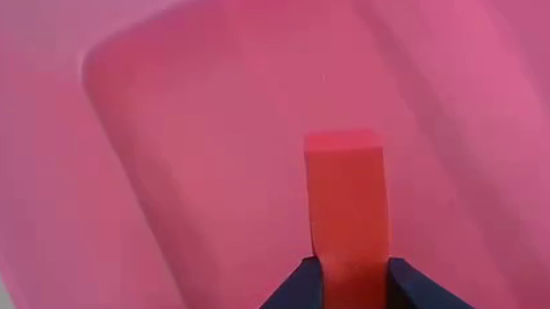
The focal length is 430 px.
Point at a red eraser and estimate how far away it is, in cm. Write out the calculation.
Location: (342, 153)
Edges: (312, 232), (388, 225)
Apparent size = sqrt((388 - 312)^2 + (232 - 225)^2) = 76 px
Real size: about 1.7 cm
Distance from the camera = focal length * real size / apparent size = 430 * 1.7 / 76 = 9.6 cm
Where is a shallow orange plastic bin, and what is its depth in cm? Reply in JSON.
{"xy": [126, 87], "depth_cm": 16.3}
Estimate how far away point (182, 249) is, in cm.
16.1
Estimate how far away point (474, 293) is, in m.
0.160
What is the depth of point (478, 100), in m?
0.163
